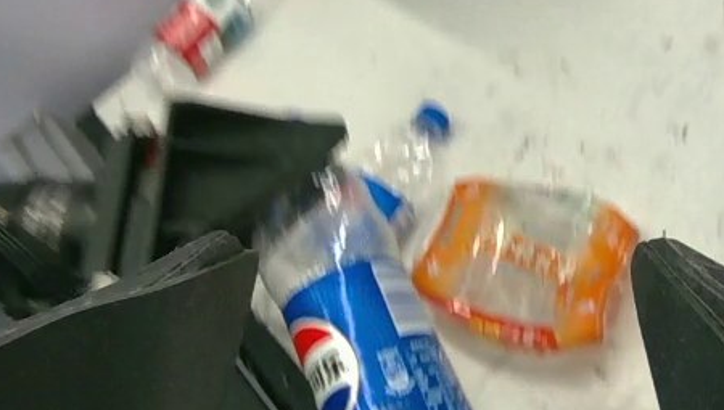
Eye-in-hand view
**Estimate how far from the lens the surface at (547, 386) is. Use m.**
around 0.495 m

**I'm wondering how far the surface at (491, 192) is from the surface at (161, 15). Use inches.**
around 19.8 in

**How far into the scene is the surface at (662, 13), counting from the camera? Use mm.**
around 601 mm

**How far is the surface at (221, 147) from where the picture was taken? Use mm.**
around 318 mm

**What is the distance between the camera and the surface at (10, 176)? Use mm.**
around 796 mm

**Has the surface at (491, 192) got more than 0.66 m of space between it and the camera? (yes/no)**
no

